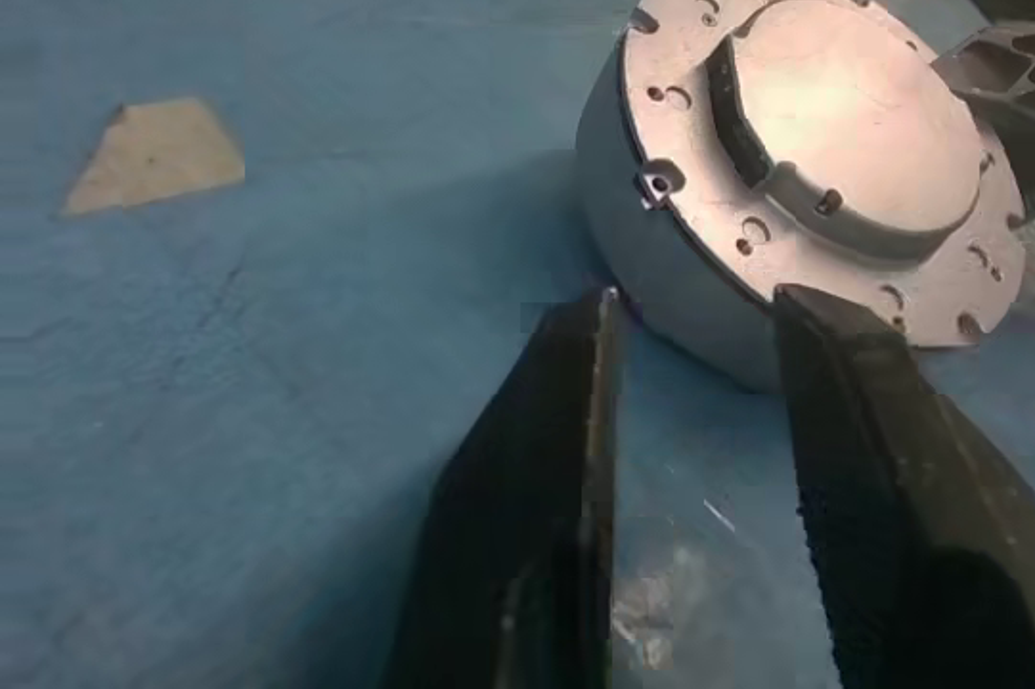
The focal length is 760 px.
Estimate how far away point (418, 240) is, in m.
0.140
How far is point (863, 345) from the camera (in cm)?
7.9
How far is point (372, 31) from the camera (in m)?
0.193
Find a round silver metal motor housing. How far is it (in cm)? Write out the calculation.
Pixel: (775, 136)
Edge pixels: (603, 73), (1006, 308)
Apparent size = √((1006 - 603)² + (308 - 73)²) = 467 px
Actual size ≈ 8.8 cm
Depth = focal length · actual size / apparent size = 760 · 8.8 / 467 = 14.3 cm
